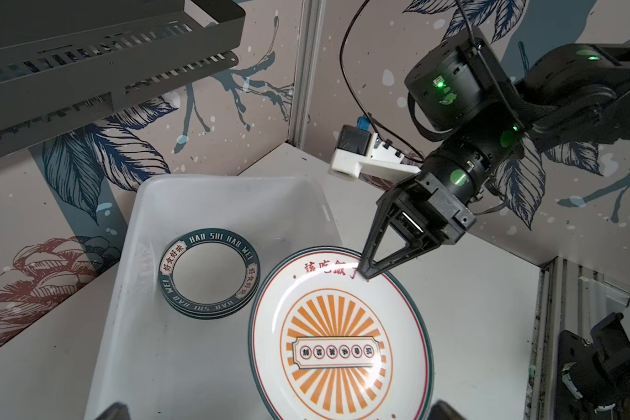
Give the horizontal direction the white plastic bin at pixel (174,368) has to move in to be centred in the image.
right
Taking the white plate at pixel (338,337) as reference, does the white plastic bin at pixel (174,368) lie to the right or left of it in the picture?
left
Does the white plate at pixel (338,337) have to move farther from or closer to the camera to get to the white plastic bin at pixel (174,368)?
farther
